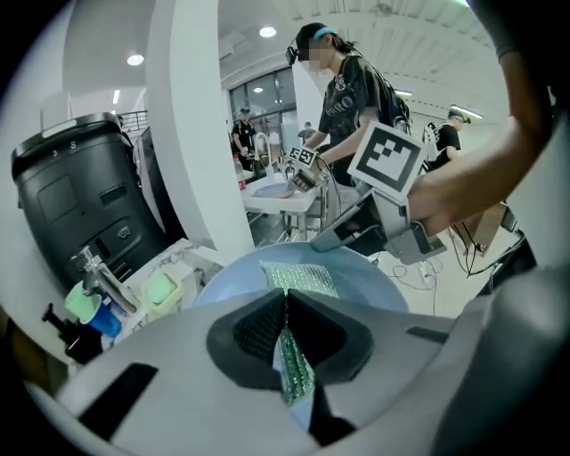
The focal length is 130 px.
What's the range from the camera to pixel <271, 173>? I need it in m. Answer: Around 0.978 m.
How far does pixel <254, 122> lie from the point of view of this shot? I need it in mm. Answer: Around 4697 mm.
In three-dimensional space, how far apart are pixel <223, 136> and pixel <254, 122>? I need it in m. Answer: Looks like 5.850 m.
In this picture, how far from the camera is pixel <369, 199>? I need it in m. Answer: That's 0.127 m.
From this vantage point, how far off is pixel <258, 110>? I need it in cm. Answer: 436.5 cm or so.
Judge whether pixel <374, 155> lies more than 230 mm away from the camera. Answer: No
